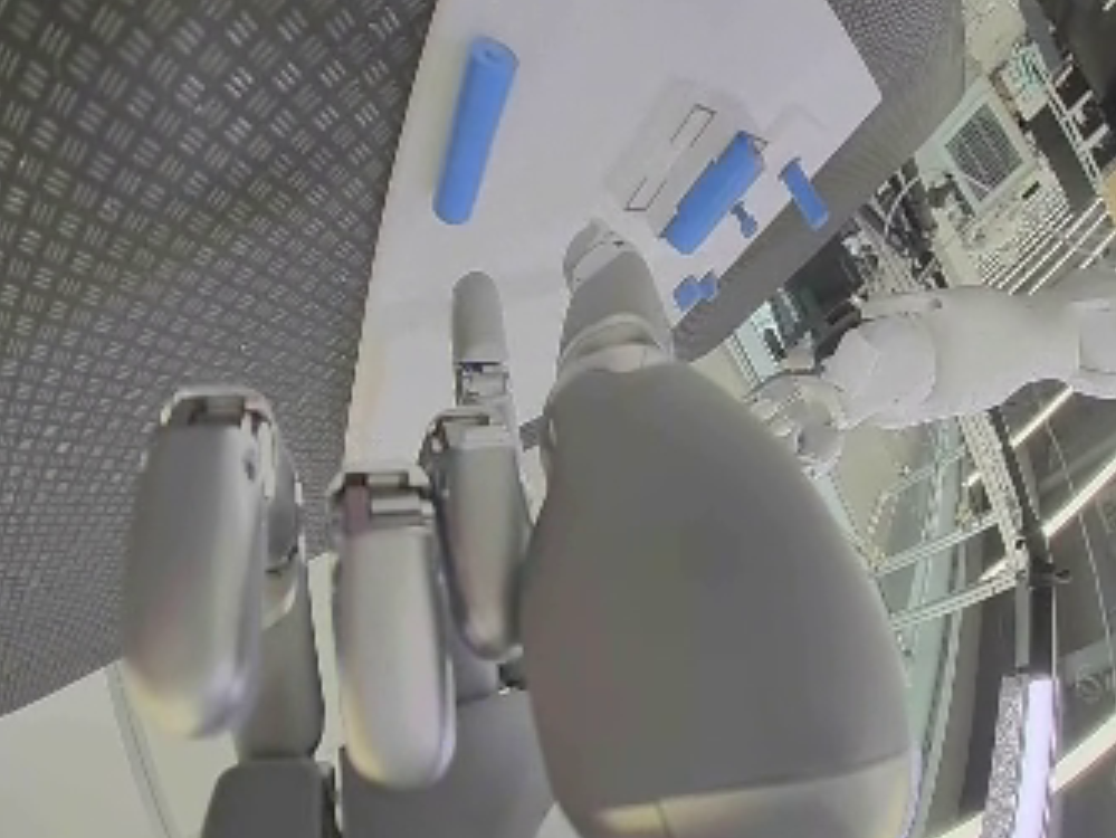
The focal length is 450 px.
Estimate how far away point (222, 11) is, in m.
0.067
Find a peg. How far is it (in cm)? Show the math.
Location: (477, 125)
Edges: (453, 221), (496, 42)
Size in pixels = sqrt((496 - 453)^2 + (221 - 42)^2) = 184 px
Physical size ≈ 5.0 cm
Distance from the camera = focal length * physical size / size in pixels = 450 * 5.0 / 184 = 12.2 cm
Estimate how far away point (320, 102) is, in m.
0.102
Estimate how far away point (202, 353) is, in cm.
13.7
